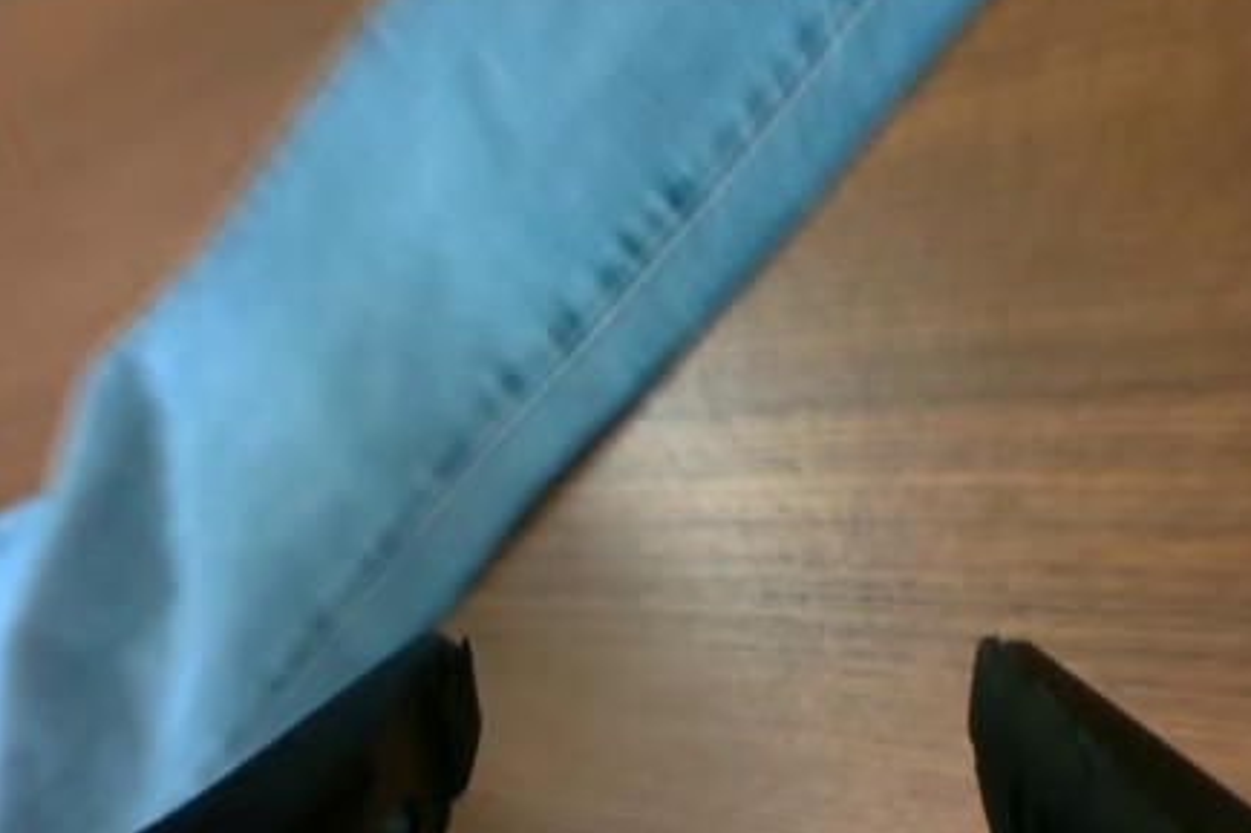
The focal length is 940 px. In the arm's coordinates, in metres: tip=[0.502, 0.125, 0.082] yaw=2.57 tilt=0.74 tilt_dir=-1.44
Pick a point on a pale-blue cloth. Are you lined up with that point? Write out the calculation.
Pale-blue cloth: pixel (647, 38)
Spot straight below the gripper: (985, 571)
Error right in the image ≈ -0.083 m
Error up in the image ≈ 0.126 m
Image right, in the arm's axes = (cos(yaw), sin(yaw)) = (cos(2.57), sin(2.57)) = (-0.841, 0.541)
Image up, in the arm's axes = (-sin(yaw), cos(yaw)) = (-0.541, -0.841)
Move = error right × image right + error up × image up = -0.083 × (-0.841, 0.541) + 0.126 × (-0.541, -0.841) = (0.002, -0.151) m
New position = tip + move = (0.502, 0.125) + (0.002, -0.151) = (0.504, -0.026) m
Distance to move = √(0.002² + (-0.151)²) = 0.151 m
Lined up (within 0.02 m)? 0.151 ≥ 0.02, so no
